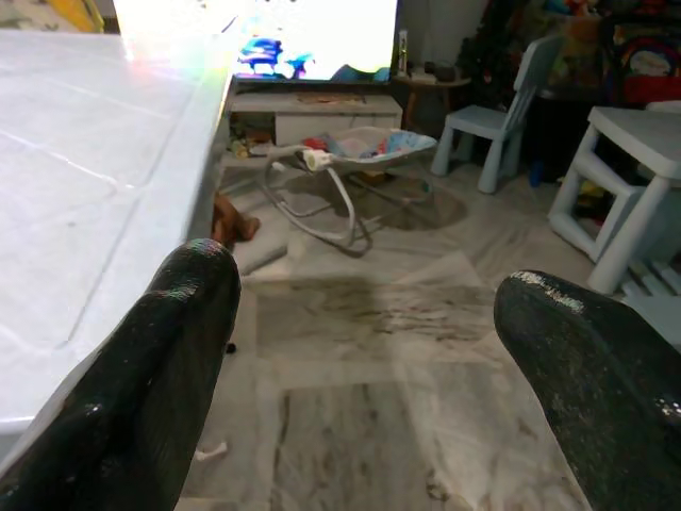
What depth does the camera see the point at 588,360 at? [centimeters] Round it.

about 7cm

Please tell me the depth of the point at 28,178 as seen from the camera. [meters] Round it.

about 0.30m

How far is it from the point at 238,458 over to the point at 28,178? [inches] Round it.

about 30in

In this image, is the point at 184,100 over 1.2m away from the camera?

nope

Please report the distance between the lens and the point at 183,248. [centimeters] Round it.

about 9cm

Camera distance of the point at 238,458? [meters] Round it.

about 0.89m

